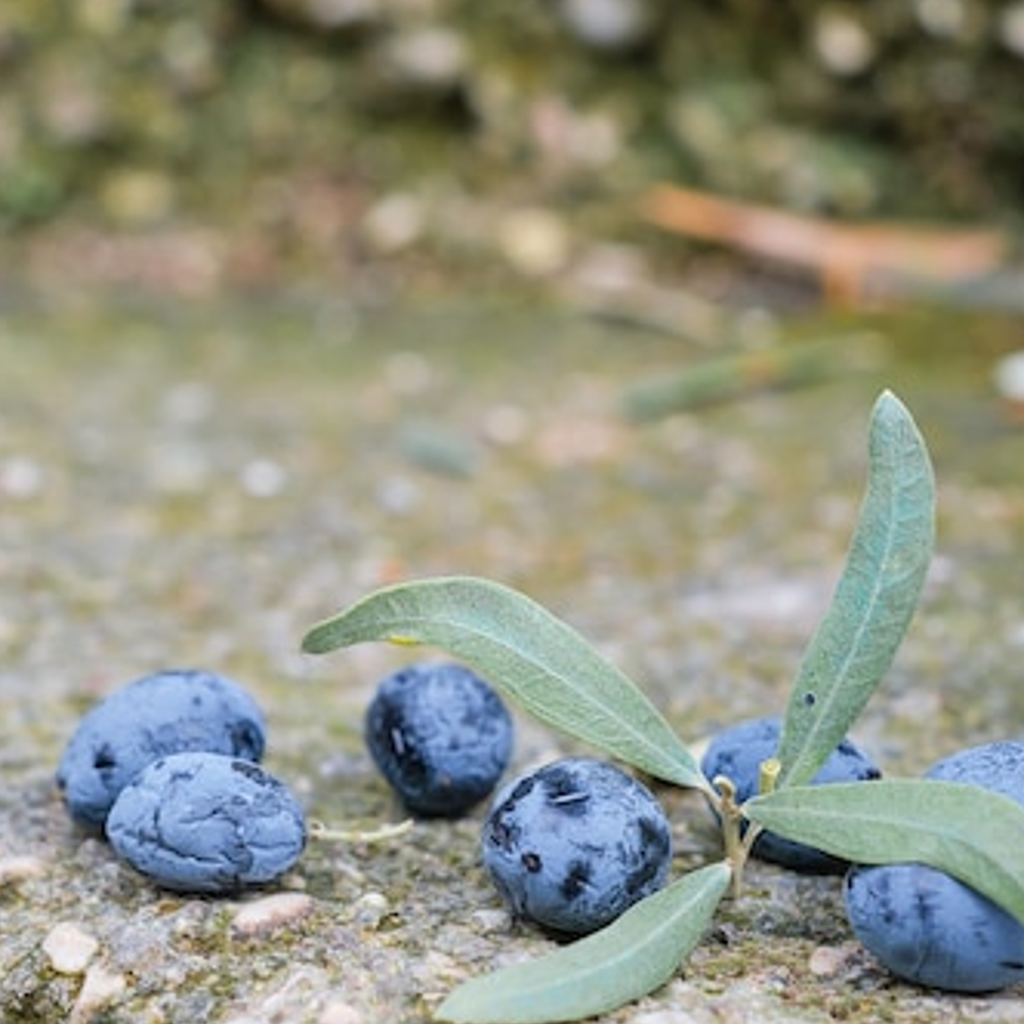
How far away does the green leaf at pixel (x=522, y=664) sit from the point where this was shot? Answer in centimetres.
Maybe 27.5 cm.
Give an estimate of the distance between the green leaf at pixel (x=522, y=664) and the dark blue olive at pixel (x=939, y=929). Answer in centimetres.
Straight line: 4.4 cm.
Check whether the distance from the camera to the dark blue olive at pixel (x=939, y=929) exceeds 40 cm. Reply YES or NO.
NO
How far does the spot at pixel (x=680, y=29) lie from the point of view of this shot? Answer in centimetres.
54.8 cm, roughly.
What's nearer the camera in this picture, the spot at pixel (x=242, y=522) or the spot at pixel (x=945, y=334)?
The spot at pixel (x=242, y=522) is closest.
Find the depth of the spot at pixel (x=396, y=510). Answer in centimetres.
Maybe 42.3 cm.
